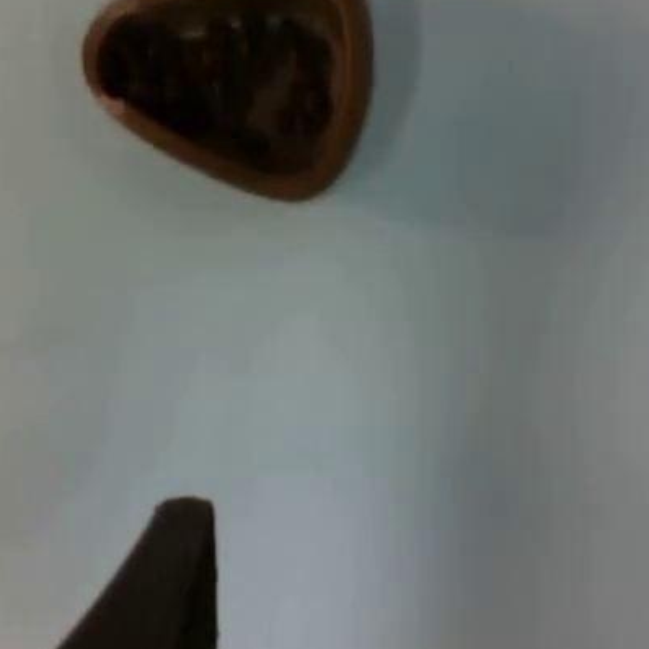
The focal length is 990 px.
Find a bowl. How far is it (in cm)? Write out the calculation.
Location: (237, 66)
Edge pixels: (87, 79), (370, 79)
Size in pixels = 370 - 87 = 283 px
Actual size: about 9.4 cm
Depth = focal length * actual size / size in pixels = 990 * 9.4 / 283 = 32.9 cm
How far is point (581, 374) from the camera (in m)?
0.344
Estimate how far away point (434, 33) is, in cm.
34.0
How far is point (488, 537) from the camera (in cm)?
34.9
